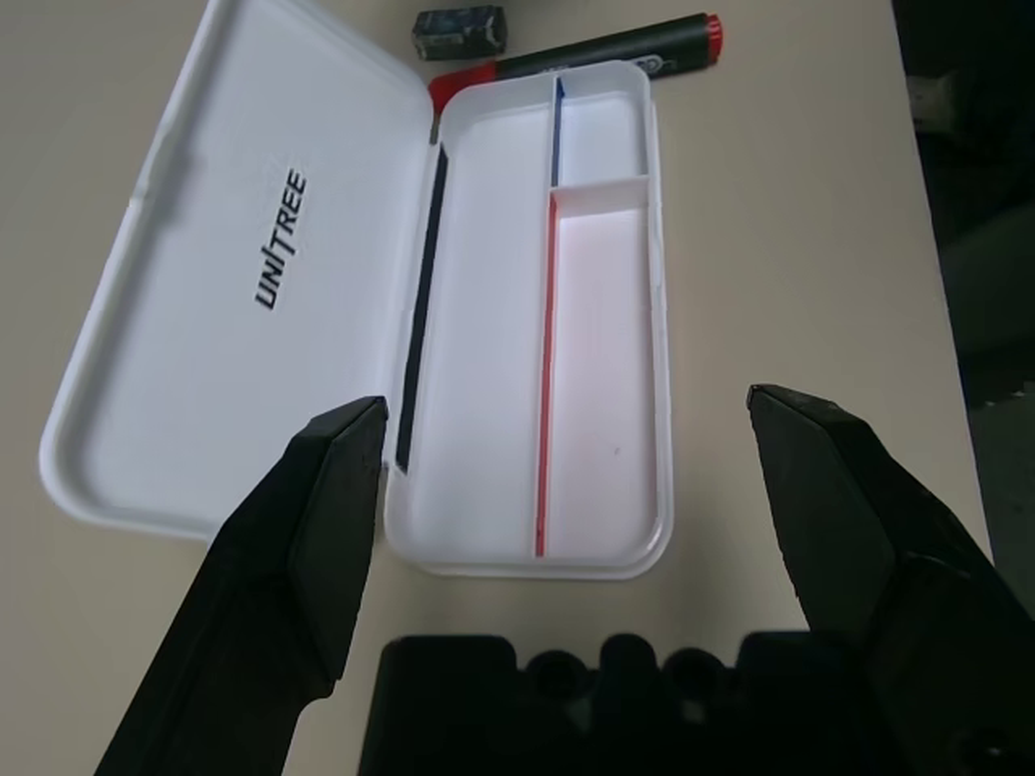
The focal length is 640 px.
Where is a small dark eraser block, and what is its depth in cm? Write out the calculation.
Location: (461, 25)
Endpoints: (412, 38), (506, 30)
Size in the image = sqrt((506 - 412)**2 + (38 - 30)**2) = 94 px
Actual size ~ 4.4 cm
Distance from the camera = focal length * actual size / size in the image = 640 * 4.4 / 94 = 30.0 cm
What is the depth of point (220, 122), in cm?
19.9
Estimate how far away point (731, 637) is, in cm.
17.6
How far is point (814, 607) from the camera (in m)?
0.095
